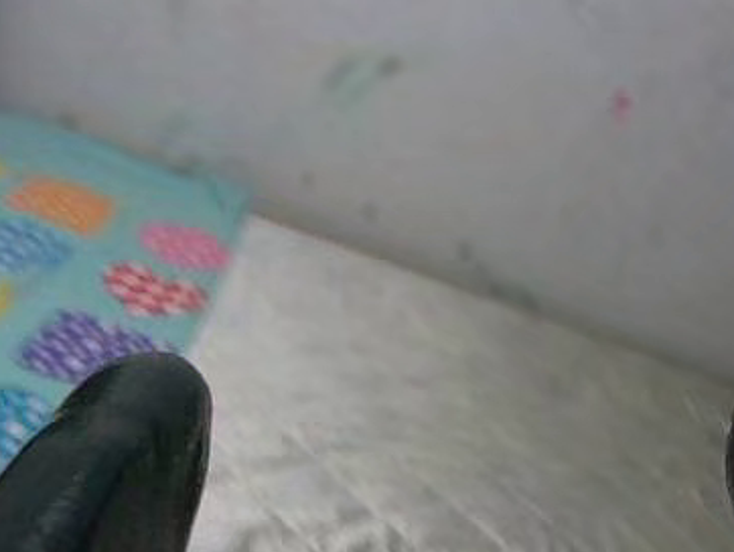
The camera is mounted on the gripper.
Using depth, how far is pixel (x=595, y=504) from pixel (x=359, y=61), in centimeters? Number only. 78.1
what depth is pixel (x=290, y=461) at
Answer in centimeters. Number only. 79.4
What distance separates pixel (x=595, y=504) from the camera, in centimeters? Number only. 91.0
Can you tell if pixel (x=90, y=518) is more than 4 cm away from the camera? Yes.
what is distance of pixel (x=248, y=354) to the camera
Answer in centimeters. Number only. 95.4
